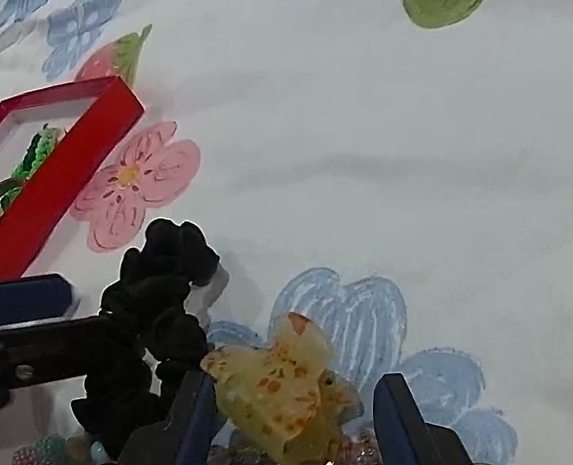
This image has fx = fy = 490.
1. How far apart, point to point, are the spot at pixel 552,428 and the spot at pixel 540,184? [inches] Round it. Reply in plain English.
About 3 in, straight-line.
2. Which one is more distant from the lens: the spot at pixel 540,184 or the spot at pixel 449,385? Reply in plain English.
The spot at pixel 540,184 lies farther out.
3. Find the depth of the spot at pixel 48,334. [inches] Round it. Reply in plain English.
That's 5 in.
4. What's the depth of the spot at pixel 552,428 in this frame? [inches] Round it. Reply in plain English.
The spot at pixel 552,428 sits about 4 in away.
